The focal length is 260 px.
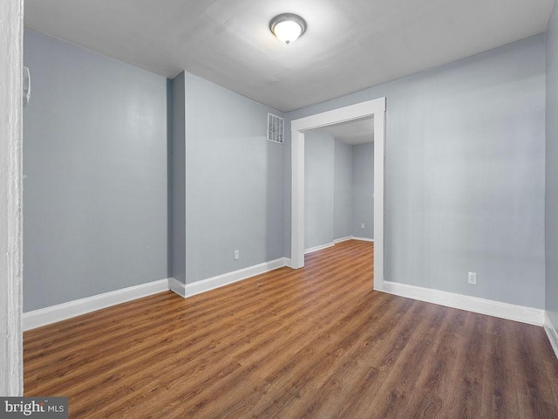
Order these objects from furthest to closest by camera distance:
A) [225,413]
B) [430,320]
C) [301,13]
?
[430,320], [301,13], [225,413]

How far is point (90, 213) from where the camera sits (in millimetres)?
2658

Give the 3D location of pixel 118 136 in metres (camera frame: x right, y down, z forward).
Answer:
(-1.76, -0.80, 2.84)

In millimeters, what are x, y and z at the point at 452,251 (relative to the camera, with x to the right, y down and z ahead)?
(1885, 461, 2834)

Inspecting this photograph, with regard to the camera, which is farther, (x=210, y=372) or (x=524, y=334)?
(x=524, y=334)

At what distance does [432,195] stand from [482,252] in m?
0.76

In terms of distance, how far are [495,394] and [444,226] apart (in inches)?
66.4

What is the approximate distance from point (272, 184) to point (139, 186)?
1950mm

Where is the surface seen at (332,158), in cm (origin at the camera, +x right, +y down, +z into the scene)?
(134, -127, 648)

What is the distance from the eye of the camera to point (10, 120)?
353 mm

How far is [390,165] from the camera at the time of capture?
10.7 feet

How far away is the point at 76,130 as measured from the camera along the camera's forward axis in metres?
2.56

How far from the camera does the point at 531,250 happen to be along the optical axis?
242 cm

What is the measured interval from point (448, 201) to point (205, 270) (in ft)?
9.67

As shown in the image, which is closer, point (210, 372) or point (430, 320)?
point (210, 372)

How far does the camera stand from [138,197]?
3.01 metres

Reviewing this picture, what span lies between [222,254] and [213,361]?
171cm

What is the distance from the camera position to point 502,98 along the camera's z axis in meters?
2.55

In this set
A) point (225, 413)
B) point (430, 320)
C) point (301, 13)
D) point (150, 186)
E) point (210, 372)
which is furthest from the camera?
point (150, 186)

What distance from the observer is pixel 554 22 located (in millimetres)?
2020

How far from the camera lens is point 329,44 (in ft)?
8.32

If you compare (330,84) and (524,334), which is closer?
(524,334)

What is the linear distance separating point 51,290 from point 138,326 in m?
0.89
